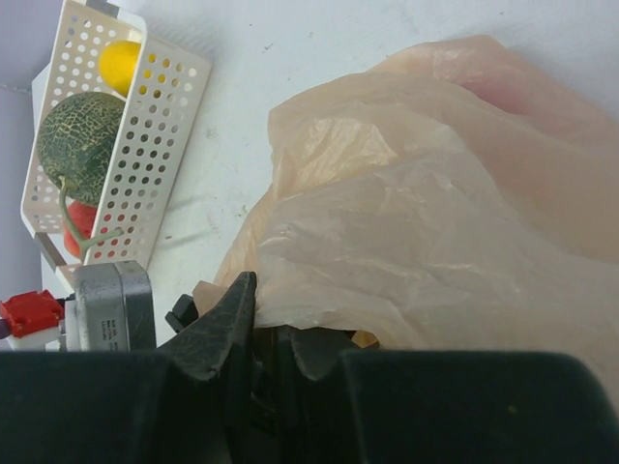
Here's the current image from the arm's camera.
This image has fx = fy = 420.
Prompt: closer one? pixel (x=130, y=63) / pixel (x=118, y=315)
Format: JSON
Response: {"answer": "pixel (x=118, y=315)"}

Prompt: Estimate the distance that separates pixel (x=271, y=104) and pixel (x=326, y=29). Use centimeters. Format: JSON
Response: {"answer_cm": 7.7}

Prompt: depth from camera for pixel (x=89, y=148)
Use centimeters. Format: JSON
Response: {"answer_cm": 37.9}

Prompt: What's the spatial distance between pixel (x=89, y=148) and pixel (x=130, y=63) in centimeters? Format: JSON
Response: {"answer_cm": 11.0}

